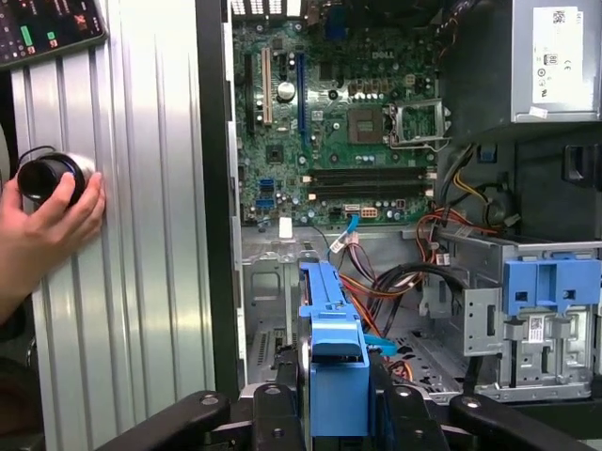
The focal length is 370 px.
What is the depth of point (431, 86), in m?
0.444
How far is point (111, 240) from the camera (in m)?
0.461
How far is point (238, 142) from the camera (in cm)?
43.7
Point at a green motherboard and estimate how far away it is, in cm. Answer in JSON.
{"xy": [340, 117], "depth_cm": 44.6}
